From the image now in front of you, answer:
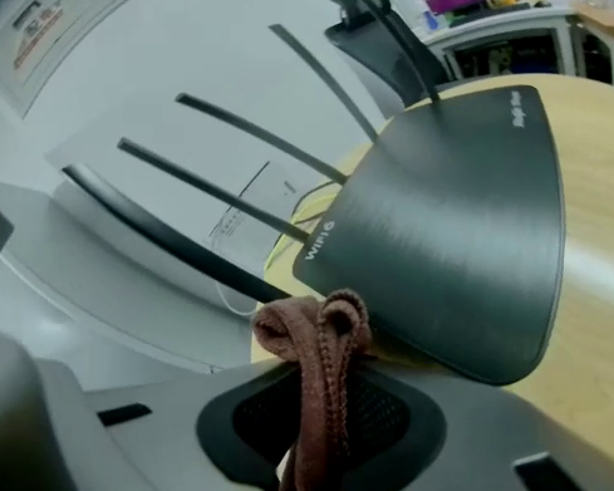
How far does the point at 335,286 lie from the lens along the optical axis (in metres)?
0.117

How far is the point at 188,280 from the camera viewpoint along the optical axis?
0.686 meters

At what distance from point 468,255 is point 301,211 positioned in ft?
0.846

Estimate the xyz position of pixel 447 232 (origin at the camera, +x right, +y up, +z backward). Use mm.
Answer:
(71, 7, -81)

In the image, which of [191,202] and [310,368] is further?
[191,202]

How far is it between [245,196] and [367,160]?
1.408 feet

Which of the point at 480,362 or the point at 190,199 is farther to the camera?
the point at 190,199

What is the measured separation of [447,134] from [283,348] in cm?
19.7

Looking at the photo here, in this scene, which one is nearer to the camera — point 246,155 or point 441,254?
point 441,254

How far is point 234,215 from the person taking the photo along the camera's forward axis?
546mm

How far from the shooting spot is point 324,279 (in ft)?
0.423

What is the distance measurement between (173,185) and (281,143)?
45.3 centimetres

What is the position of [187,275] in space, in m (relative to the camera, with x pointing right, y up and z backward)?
(-0.463, -0.110, -0.669)

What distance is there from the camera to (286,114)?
1.751 feet

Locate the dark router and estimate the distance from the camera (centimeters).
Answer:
[450,231], 8.1 centimeters

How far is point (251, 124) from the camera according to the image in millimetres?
157

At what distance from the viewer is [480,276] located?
0.194ft

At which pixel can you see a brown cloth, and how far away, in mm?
[314,330], 86 mm

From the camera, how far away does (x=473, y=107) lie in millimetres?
115
